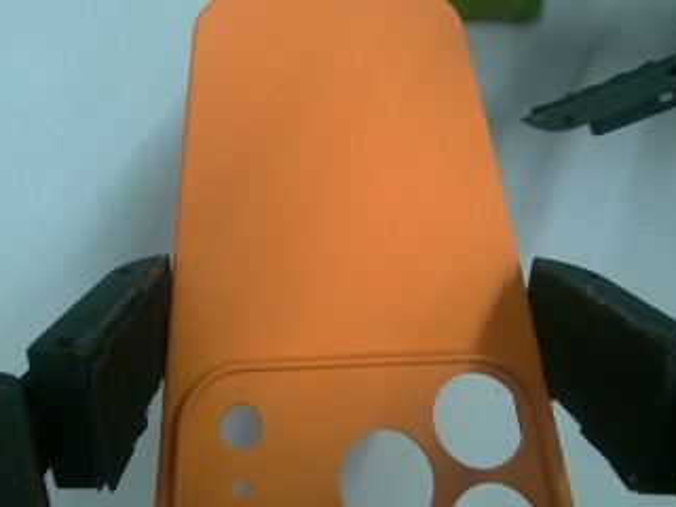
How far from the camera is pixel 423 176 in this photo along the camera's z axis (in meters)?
0.09

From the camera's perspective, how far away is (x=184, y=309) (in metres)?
0.08

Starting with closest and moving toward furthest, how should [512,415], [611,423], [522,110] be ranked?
1. [611,423]
2. [512,415]
3. [522,110]

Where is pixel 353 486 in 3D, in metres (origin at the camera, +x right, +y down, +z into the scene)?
(0.005, 0.074, 0.146)

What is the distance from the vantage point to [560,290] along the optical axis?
0.261 ft

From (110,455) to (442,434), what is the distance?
0.393 ft

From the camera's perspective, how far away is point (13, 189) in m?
0.17

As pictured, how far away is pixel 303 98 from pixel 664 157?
0.19 m

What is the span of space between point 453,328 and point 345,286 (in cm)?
2.0

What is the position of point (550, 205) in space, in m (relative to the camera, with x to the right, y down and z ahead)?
(0.087, -0.020, 0.195)

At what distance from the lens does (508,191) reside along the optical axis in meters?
0.20

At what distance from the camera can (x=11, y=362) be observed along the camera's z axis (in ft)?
0.47

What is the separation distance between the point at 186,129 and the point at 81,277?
0.10 m

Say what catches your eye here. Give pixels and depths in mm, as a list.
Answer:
- orange phone case [336,212]: 86 mm

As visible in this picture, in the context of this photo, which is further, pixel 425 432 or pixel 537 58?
pixel 537 58

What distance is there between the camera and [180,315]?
7.6 cm

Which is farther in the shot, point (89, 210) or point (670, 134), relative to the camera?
point (670, 134)

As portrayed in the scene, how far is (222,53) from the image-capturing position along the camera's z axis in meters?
0.10
